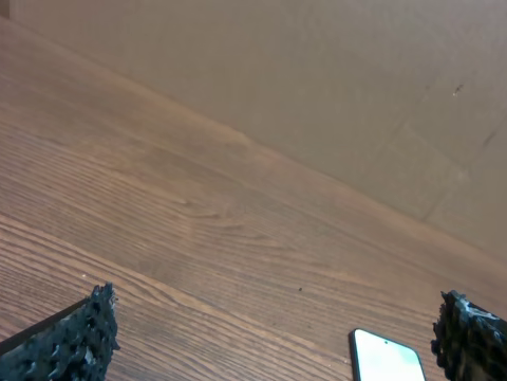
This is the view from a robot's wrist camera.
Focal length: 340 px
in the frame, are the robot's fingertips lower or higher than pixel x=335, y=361 higher
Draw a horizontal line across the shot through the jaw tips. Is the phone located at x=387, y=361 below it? yes
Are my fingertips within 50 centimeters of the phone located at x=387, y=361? yes
